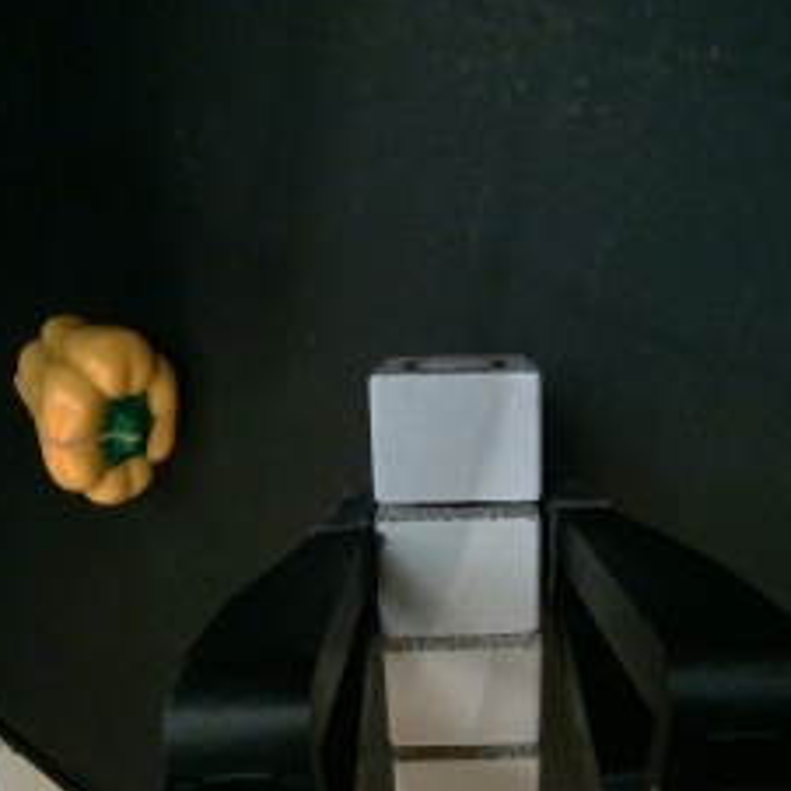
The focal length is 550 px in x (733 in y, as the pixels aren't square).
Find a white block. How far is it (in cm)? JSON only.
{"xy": [442, 428], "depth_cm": 11.4}
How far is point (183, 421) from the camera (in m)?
0.225
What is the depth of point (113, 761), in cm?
28.4
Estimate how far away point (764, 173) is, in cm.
14.1
